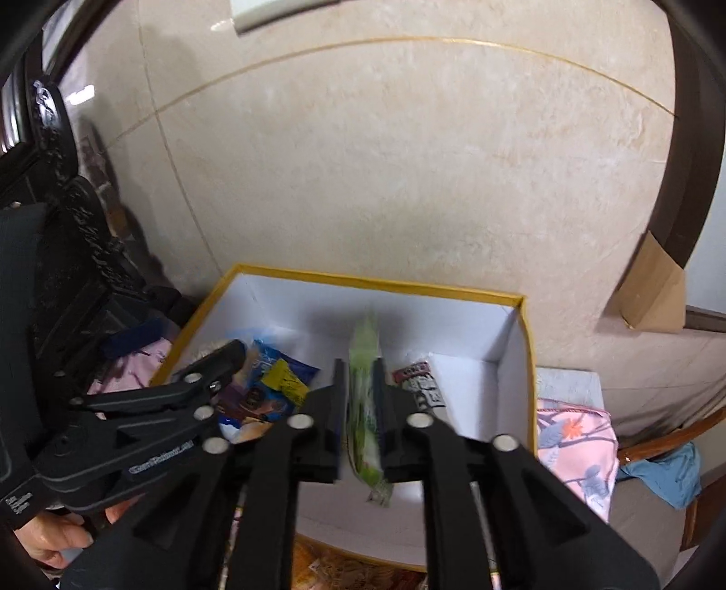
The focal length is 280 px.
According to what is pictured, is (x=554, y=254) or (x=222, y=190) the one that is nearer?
(x=554, y=254)

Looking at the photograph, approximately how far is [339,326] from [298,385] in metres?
0.089

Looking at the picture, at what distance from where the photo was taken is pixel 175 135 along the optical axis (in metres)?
0.203

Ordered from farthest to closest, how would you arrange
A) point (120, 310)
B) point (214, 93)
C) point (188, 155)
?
1. point (120, 310)
2. point (188, 155)
3. point (214, 93)

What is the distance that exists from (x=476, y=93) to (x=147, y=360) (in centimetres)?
54.0

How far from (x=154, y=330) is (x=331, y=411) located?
16.8cm

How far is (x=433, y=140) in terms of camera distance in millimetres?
169

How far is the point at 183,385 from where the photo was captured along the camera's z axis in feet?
0.309

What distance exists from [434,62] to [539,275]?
7.84 inches

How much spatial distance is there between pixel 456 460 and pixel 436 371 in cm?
26.2

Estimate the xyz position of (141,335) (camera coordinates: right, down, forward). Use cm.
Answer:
(-15.7, 2.7, 15.4)

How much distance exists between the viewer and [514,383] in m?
0.218

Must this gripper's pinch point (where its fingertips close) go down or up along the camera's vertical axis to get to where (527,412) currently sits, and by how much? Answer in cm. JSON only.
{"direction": "down", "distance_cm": 4.9}

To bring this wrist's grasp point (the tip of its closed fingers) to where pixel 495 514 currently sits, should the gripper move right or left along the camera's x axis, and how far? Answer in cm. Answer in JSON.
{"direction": "right", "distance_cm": 3.4}

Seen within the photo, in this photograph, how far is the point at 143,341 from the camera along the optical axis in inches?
6.08

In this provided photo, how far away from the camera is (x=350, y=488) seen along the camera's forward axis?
0.231 m

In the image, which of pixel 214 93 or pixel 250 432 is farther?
pixel 250 432

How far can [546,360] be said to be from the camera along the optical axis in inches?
11.75

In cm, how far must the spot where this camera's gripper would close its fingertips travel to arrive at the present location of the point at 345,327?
20.7

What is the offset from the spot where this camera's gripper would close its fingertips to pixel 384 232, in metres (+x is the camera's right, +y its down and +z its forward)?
(0.019, -0.093, 0.108)

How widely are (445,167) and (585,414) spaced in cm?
30.9

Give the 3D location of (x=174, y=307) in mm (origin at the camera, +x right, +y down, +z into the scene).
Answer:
(-237, 12, 300)

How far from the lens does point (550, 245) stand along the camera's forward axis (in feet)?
0.642

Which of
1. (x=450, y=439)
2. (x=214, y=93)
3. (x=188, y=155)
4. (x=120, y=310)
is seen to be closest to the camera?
(x=450, y=439)

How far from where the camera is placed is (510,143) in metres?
0.151

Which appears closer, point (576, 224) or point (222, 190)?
point (576, 224)

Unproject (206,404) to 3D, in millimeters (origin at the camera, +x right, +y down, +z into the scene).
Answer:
(-61, 42, 92)
